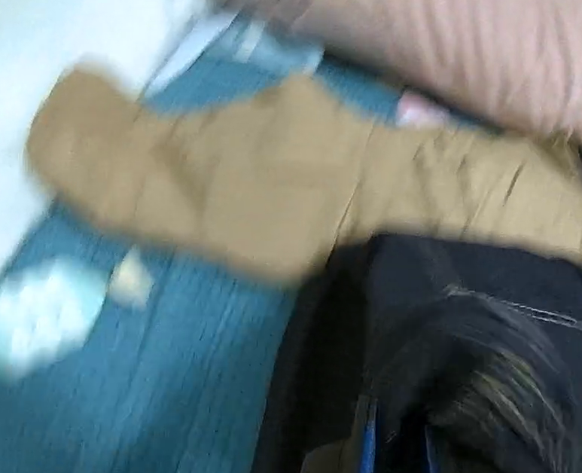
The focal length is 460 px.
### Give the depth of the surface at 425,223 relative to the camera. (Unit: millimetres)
approx. 330 millimetres

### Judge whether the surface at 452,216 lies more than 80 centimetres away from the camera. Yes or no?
no

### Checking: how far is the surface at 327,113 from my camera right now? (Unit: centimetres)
approx. 34.1 centimetres

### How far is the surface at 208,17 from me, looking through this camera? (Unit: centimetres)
approx. 48.4 centimetres

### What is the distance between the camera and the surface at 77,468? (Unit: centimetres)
approx. 20.4 centimetres

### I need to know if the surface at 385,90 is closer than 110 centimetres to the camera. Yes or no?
yes

